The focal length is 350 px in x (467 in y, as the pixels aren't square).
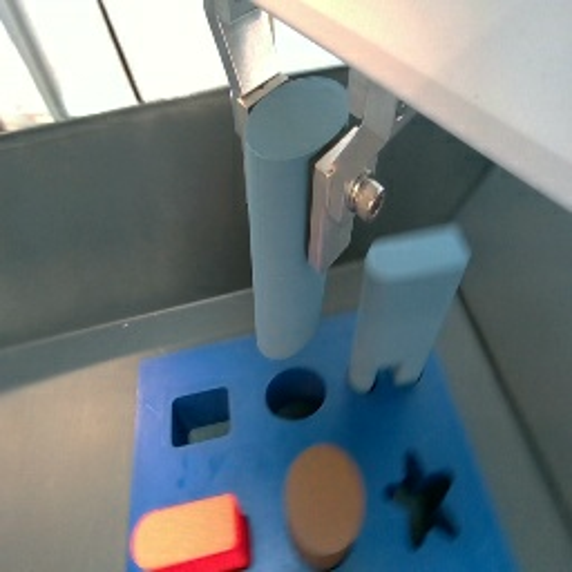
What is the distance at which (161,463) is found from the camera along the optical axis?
0.241m

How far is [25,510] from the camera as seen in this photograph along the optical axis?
0.913 feet

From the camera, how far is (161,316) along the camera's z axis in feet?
1.177

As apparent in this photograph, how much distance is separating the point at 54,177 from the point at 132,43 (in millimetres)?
120

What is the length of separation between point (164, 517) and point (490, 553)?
0.190 meters

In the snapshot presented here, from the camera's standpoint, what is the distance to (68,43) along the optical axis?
30.5 cm

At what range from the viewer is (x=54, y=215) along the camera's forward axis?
290mm

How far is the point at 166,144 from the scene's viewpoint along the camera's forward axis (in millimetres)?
281

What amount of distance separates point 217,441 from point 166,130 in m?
0.184

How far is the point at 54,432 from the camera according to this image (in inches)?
12.09

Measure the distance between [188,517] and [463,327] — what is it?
0.920 feet

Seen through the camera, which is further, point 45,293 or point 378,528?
point 45,293

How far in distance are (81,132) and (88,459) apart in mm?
201

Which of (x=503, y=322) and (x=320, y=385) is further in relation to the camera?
(x=503, y=322)

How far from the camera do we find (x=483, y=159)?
13.50 inches

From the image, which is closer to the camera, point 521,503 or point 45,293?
point 521,503

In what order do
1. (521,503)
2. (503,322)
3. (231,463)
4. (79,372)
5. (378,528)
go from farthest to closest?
1. (79,372)
2. (503,322)
3. (521,503)
4. (231,463)
5. (378,528)

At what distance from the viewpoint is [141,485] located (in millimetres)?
235

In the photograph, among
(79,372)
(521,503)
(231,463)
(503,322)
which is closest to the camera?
(231,463)

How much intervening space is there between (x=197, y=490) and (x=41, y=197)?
0.215 meters

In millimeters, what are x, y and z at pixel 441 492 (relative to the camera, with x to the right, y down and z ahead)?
(105, 101, 224)

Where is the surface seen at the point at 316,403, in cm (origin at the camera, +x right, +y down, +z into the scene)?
(3.1, 7.4, 29.1)

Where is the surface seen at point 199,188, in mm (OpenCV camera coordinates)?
(-70, -64, 306)
